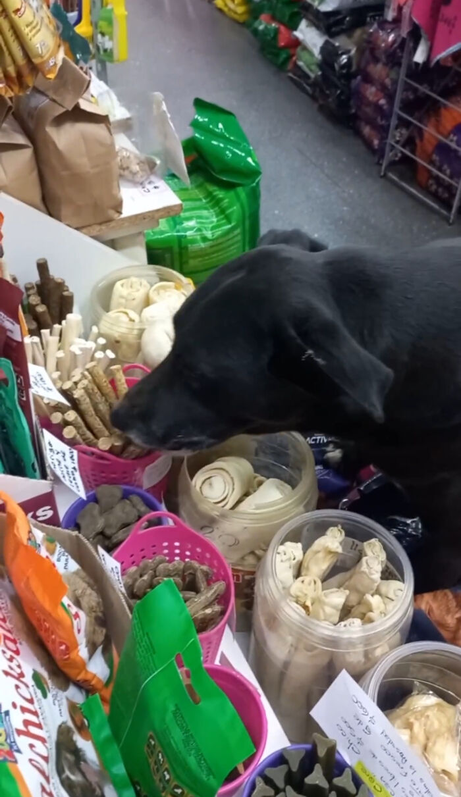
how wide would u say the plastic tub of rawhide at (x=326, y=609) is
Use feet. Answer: around 0.6 feet
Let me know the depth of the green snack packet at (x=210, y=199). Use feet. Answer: around 6.9 feet
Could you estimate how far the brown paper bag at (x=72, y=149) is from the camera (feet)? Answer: around 5.3 feet
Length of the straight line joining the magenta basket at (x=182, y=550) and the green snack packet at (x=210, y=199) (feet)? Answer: around 3.2 feet
